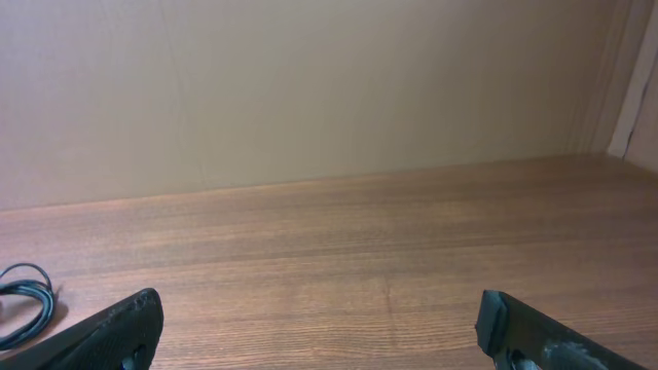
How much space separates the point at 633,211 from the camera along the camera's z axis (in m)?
0.446

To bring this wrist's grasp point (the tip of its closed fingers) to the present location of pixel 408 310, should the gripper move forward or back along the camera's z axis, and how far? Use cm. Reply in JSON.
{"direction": "forward", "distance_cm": 23.4}

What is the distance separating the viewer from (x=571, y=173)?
0.566 m

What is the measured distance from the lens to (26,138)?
59.2 centimetres

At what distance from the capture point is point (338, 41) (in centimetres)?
53.7

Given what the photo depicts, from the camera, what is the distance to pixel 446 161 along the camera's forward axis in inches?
25.03

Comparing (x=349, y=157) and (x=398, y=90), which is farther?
(x=349, y=157)

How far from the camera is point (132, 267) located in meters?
0.438

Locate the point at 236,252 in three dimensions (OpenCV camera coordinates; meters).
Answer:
(-0.119, 0.092, 0.447)

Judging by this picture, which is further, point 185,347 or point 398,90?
point 398,90

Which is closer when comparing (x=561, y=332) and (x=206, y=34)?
(x=561, y=332)

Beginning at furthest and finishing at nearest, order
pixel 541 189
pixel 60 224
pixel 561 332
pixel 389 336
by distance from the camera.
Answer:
pixel 60 224, pixel 541 189, pixel 389 336, pixel 561 332

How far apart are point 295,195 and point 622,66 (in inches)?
23.80

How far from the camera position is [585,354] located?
0.061 metres

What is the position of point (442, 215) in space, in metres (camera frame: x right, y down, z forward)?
(0.169, 0.046, 0.482)

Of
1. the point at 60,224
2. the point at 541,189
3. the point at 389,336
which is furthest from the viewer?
the point at 60,224

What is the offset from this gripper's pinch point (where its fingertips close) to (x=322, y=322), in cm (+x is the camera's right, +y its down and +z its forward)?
(-0.3, 10.1, 23.1)

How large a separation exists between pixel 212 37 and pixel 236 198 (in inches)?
10.61

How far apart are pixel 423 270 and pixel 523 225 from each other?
170 mm

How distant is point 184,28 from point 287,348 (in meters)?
0.490

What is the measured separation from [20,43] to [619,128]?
3.395 feet

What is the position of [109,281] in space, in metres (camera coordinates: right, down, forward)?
(-0.272, 0.122, 0.415)

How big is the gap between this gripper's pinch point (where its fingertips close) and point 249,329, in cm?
26.6

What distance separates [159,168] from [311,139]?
0.950ft

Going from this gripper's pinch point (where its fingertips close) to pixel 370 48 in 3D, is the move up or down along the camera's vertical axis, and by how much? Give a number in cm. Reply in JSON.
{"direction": "up", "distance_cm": 25.5}

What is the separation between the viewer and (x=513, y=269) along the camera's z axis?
0.367 metres

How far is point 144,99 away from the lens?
0.568 m
